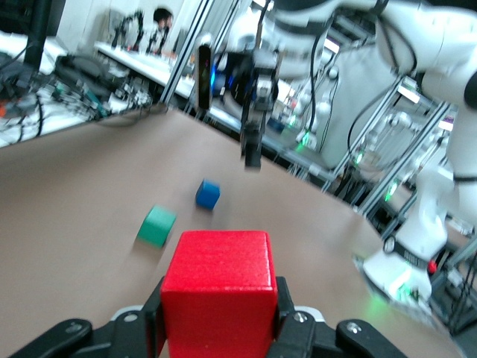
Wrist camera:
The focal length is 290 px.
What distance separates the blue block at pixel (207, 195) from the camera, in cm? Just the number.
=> 74.8
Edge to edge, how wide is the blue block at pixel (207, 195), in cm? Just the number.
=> 5.4
